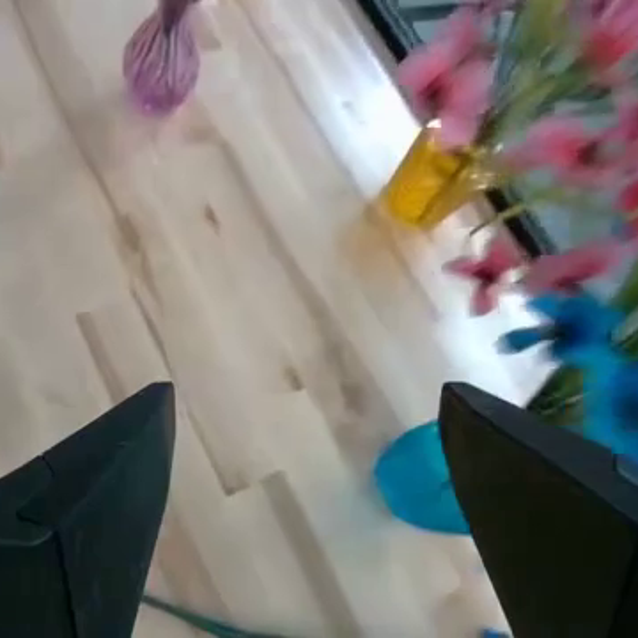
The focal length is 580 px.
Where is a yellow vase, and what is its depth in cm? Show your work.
Pixel: (442, 178)
Endpoints: (403, 159), (469, 201)
Apparent size = sqrt((469 - 403)^2 + (201 - 159)^2) = 78 px
Real size ≈ 6.5 cm
Distance from the camera = focal length * real size / apparent size = 580 * 6.5 / 78 = 48.3 cm
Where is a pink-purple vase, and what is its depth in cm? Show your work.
Pixel: (162, 55)
Endpoints: (124, 57), (199, 57)
Apparent size = 199 - 124 = 75 px
Real size ≈ 5.8 cm
Distance from the camera = focal length * real size / apparent size = 580 * 5.8 / 75 = 44.9 cm
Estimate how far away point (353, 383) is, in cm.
44.2
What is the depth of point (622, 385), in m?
0.16
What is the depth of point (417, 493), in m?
0.37
